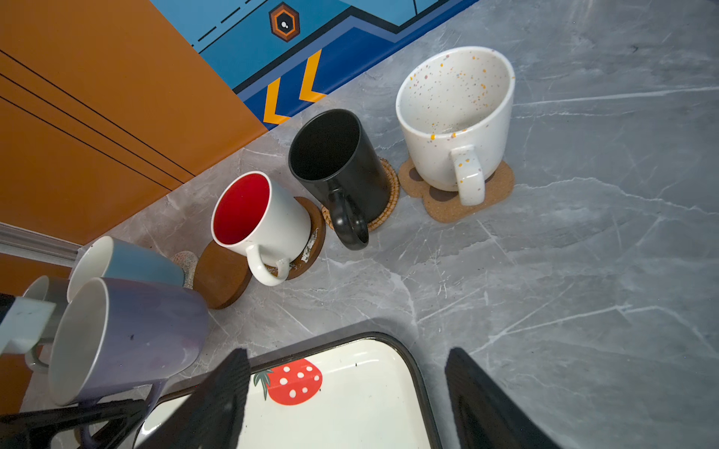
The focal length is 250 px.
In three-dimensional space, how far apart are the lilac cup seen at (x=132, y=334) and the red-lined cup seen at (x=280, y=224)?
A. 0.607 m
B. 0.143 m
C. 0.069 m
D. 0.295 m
B.
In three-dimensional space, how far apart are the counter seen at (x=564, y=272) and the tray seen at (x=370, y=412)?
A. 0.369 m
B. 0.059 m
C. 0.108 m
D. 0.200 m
D.
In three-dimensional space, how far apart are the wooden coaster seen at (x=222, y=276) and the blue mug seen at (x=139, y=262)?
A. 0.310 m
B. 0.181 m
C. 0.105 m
C.
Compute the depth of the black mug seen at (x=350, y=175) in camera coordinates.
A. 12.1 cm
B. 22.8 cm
B.
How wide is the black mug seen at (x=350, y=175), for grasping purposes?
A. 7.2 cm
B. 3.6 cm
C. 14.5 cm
A.
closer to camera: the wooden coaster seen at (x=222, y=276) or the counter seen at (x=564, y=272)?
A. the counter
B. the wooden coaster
A.
